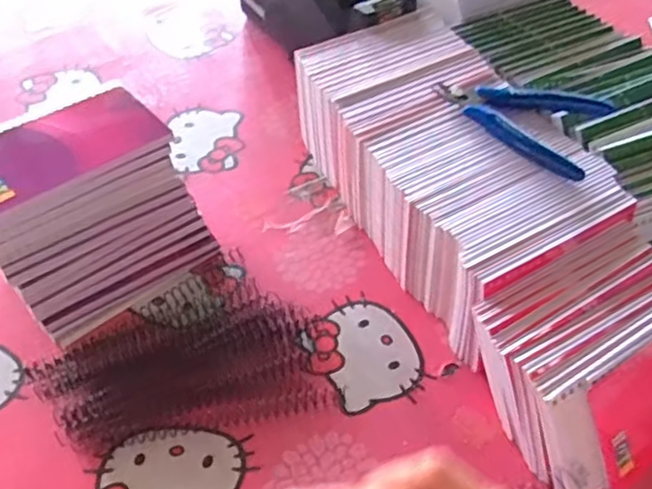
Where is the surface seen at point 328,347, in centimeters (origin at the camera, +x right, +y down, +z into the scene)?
(0.2, 7.1, 44.3)

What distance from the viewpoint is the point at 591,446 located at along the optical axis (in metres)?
0.363

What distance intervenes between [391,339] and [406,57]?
0.226m

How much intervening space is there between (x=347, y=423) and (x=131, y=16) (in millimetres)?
498

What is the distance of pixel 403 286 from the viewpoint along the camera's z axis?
0.475 meters

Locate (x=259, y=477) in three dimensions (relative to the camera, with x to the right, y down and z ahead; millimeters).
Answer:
(-39, 139, 383)

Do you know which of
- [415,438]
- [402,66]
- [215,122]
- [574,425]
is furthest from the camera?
[215,122]

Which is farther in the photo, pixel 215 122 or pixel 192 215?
pixel 215 122

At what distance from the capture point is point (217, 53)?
0.663 m

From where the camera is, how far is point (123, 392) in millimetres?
410

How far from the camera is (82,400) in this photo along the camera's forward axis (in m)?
0.403

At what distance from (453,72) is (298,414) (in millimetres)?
276

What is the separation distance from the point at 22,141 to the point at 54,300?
0.354ft

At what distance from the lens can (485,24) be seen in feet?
1.931

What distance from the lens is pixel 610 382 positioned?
362 millimetres

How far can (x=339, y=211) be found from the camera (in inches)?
20.54

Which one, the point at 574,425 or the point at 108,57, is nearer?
the point at 574,425

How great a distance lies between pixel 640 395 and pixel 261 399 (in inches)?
9.00

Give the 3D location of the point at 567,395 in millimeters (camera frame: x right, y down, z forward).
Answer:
(133, 84, 353)

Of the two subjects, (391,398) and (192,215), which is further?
(192,215)

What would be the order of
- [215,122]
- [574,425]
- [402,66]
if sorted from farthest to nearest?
[215,122]
[402,66]
[574,425]

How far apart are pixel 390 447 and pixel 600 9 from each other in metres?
0.580

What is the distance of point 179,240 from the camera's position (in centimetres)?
48.5
